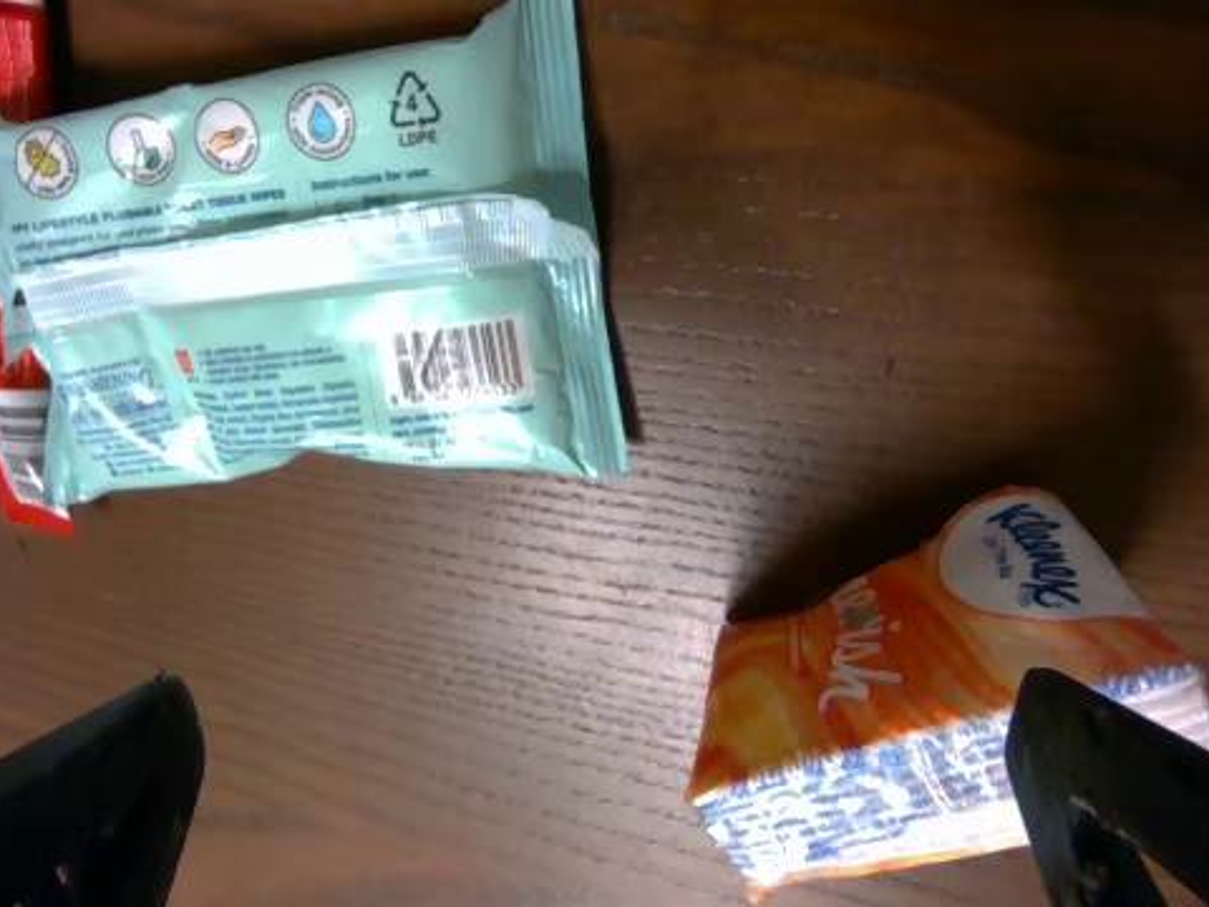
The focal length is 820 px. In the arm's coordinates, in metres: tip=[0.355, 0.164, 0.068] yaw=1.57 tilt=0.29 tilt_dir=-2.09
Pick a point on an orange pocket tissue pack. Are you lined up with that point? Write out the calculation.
Orange pocket tissue pack: pixel (852, 784)
Spot straight below the gripper: (687, 514)
Error right in the picture: about 0.032 m
Error up in the picture: about -0.020 m
Picture right, in the arm's axes = (cos(yaw), sin(yaw)) = (cos(1.57), sin(1.57)) = (0.001, 1.000)
Picture up, in the arm's axes = (-sin(yaw), cos(yaw)) = (-1.000, 0.001)
Move = error right * picture right + error up * picture up = 0.032 * (0.001, 1.000) + (-0.020) * (-1.000, 0.001) = (0.020, 0.032) m
Target = tip + move = (0.355, 0.164) + (0.020, 0.032) = (0.375, 0.196) m
Distance to move = sqrt(0.020^2 + 0.032^2) = 0.038 m
Lined up (within 0.02 m)? 0.038 >= 0.02, so no
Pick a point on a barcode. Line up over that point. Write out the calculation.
Barcode: pixel (454, 364)
Spot straight below the gripper: (687, 514)
Error right in the picture: about -0.043 m
Error up in the picture: about 0.032 m
Picture right, in the arm's axes = (cos(yaw), sin(yaw)) = (cos(1.57), sin(1.57)) = (0.001, 1.000)
Picture up, in the arm's axes = (-sin(yaw), cos(yaw)) = (-1.000, 0.001)
Move = error right * picture right + error up * picture up = -0.043 * (0.001, 1.000) + 0.032 * (-1.000, 0.001) = (-0.032, -0.043) m
Target = tip + move = (0.355, 0.164) + (-0.032, -0.043) = (0.323, 0.121) m
Distance to move = sqrt((-0.032)^2 + (-0.043)^2) = 0.054 m
Lined up before the move (within 0.02 m)? 0.054 >= 0.02, so no
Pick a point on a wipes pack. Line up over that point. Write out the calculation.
Wipes pack: pixel (381, 336)
Spot straight below the gripper: (687, 514)
Error right in the picture: about -0.056 m
Error up in the picture: about 0.037 m
Picture right, in the arm's axes = (cos(yaw), sin(yaw)) = (cos(1.57), sin(1.57)) = (0.001, 1.000)
Picture up, in the arm's axes = (-sin(yaw), cos(yaw)) = (-1.000, 0.001)
Move = error right * picture right + error up * picture up = -0.056 * (0.001, 1.000) + 0.037 * (-1.000, 0.001) = (-0.037, -0.056) m
Target = tip + move = (0.355, 0.164) + (-0.037, -0.056) = (0.318, 0.108) m
Distance to move = sqrt((-0.037)^2 + (-0.056)^2) = 0.067 m
Lined up before the move (within 0.02 m)? 0.067 >= 0.02, so no
